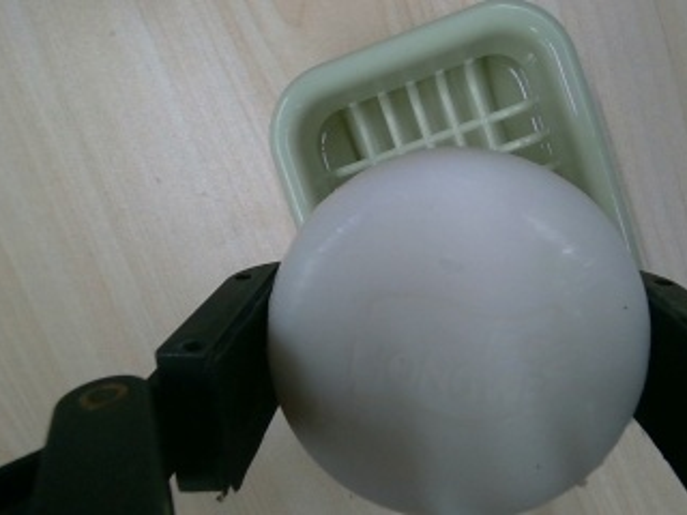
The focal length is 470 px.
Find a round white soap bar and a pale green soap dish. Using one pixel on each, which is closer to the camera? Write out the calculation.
Round white soap bar: pixel (460, 316), depth ≈ 6.6 cm
Pale green soap dish: pixel (473, 82), depth ≈ 13.4 cm
Compare the depths: 6.6 < 13.4
Answer: round white soap bar
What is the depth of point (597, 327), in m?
0.067
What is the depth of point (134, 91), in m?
0.159
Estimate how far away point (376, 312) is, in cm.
6.7
